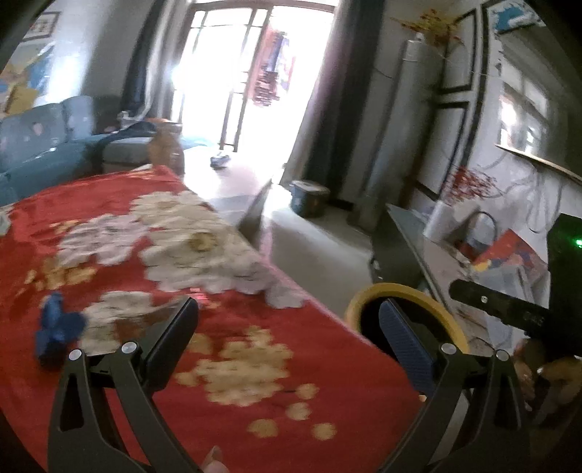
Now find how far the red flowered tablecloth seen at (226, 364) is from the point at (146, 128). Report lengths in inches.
91.8 inches
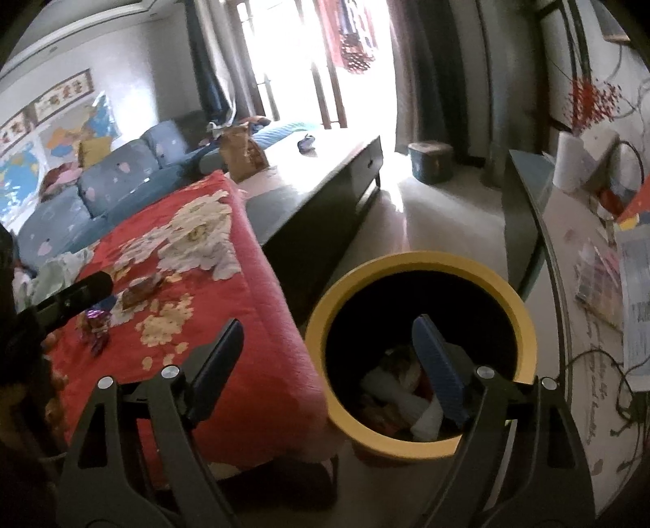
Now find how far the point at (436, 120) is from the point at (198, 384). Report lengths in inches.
77.9 inches
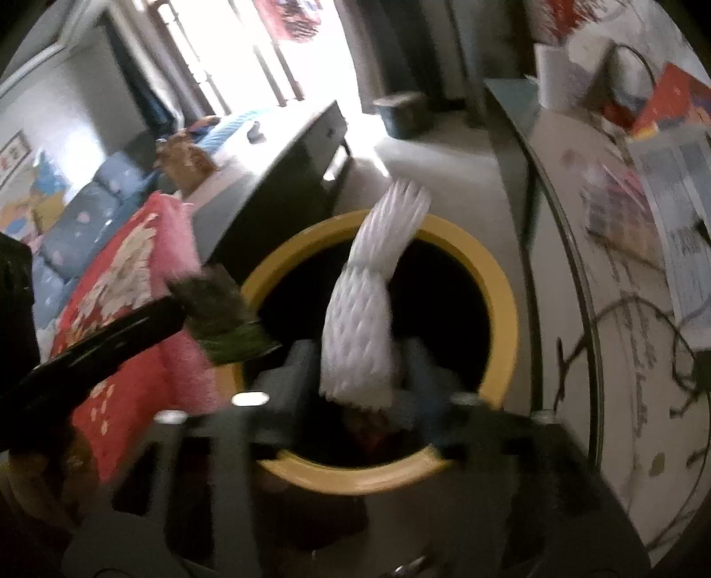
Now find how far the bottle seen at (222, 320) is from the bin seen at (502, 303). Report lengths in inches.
7.5 inches
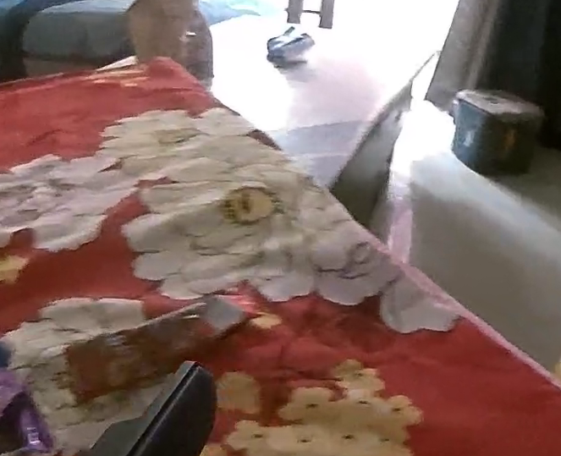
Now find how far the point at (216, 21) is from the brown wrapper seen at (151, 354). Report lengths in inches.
68.0 inches
